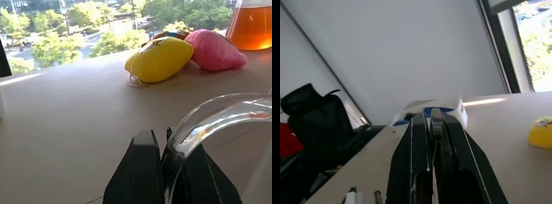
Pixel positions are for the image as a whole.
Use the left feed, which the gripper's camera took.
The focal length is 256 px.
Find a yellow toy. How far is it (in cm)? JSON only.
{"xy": [160, 58], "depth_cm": 39.5}
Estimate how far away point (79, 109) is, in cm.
36.8
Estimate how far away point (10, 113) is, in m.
0.382
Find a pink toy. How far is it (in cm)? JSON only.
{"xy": [214, 49], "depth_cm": 40.5}
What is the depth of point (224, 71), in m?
0.439
